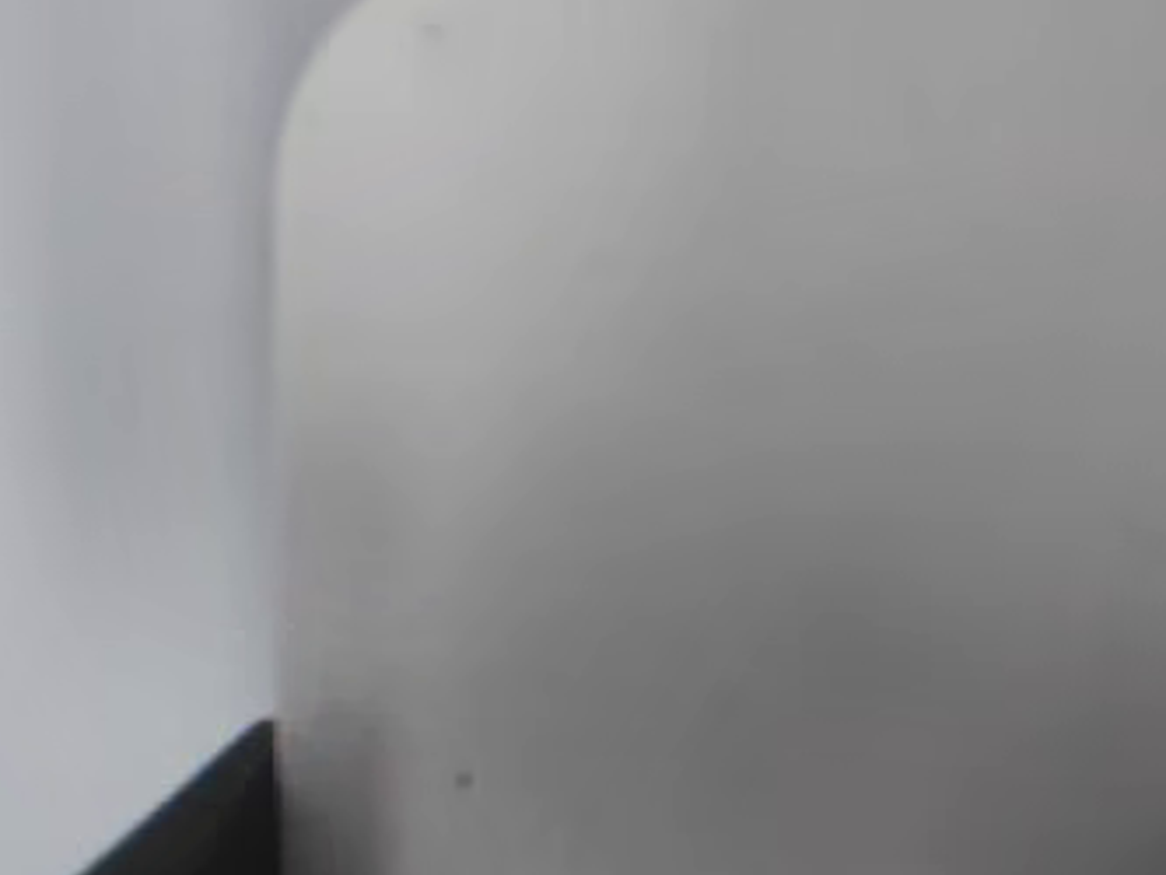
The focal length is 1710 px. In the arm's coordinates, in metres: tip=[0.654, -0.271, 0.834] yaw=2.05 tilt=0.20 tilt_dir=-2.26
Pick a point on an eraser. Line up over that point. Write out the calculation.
Eraser: at (796, 565)
Going straight down, the gripper lands at: (769, 824)
Error right in the image ≈ 0.003 m
Error up in the image ≈ 0.025 m
Image right, in the arm's axes = (cos(yaw), sin(yaw)) = (cos(2.05), sin(2.05)) = (-0.461, 0.887)
Image up, in the arm's axes = (-sin(yaw), cos(yaw)) = (-0.887, -0.461)
Move = error right × image right + error up × image up = 0.003 × (-0.461, 0.887) + 0.025 × (-0.887, -0.461) = (-0.024, -0.009) m
New position = tip + move = (0.654, -0.271) + (-0.024, -0.009) = (0.630, -0.280) m
Length of the move = √((-0.024)² + (-0.009)²) = 0.026 m
Lined up already (within 0.02 m)? 0.026 ≥ 0.02, so no
